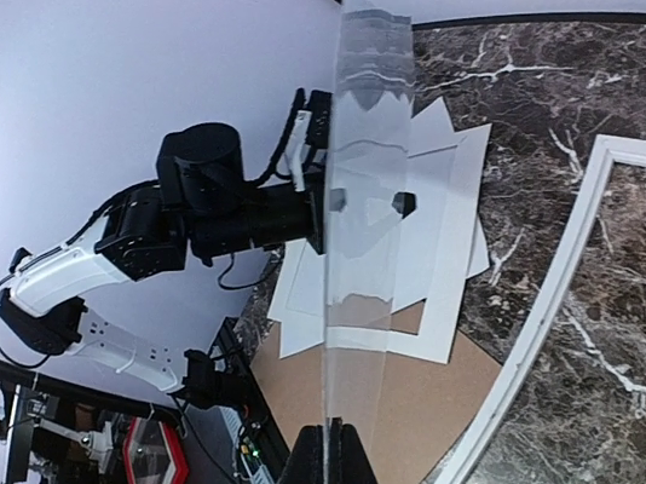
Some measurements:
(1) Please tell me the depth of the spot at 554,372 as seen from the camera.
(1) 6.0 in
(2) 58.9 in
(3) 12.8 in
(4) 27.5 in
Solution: (3)
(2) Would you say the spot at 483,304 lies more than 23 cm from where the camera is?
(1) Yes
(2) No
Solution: (1)
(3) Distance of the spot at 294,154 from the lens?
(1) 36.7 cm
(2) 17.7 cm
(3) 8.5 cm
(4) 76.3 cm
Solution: (1)
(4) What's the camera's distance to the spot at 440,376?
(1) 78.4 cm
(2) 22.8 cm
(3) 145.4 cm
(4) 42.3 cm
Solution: (4)
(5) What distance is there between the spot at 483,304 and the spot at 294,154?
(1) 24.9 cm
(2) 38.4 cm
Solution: (1)
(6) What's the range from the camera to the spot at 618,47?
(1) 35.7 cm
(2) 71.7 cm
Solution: (1)
